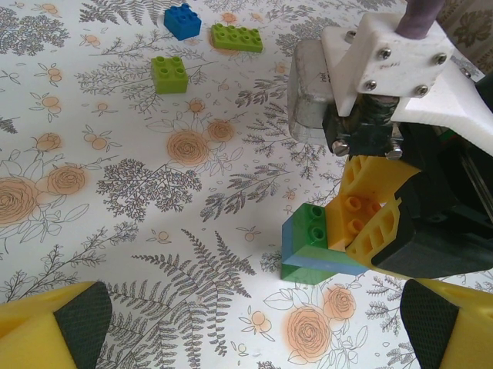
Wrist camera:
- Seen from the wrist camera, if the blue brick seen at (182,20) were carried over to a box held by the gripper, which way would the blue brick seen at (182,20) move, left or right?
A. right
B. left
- A
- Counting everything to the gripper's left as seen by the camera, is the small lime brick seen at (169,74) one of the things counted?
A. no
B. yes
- B
